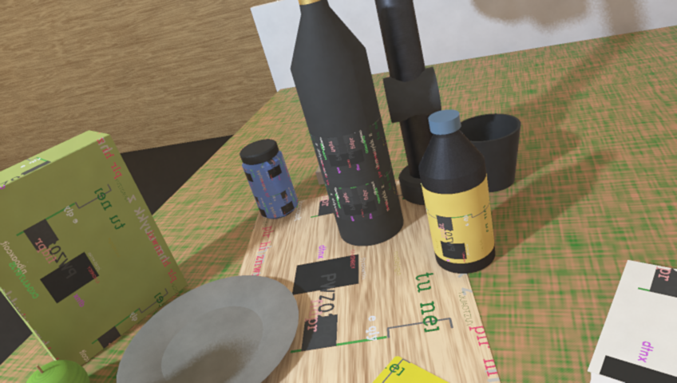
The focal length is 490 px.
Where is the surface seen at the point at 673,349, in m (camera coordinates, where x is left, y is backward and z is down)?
(-0.256, -0.371, 0.120)

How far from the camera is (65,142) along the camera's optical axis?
556 millimetres

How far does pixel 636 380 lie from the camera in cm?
35.7

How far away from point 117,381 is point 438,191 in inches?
15.04

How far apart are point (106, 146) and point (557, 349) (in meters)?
0.499

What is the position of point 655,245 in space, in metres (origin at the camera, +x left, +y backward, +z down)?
(-0.326, -0.499, 0.055)

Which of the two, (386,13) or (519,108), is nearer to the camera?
(386,13)

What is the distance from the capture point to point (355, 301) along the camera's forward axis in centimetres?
53.7

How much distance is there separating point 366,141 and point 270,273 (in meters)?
0.211

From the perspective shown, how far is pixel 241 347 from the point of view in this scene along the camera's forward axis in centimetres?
51.4

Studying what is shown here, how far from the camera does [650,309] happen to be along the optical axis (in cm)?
40.7

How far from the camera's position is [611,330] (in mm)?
399

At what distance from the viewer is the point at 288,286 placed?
1.935ft

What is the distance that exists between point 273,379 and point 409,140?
33.9cm

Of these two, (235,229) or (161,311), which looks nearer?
(161,311)

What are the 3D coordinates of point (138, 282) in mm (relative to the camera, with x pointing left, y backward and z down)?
(244, -594, 111)

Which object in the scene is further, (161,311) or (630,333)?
(161,311)

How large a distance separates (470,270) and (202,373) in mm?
301

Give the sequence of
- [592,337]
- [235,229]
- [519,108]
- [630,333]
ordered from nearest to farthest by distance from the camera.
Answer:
[630,333]
[592,337]
[235,229]
[519,108]

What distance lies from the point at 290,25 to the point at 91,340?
0.927m

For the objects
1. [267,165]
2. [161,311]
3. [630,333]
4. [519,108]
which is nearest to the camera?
[630,333]

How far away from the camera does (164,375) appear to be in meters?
0.506

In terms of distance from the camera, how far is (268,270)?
62.7 centimetres
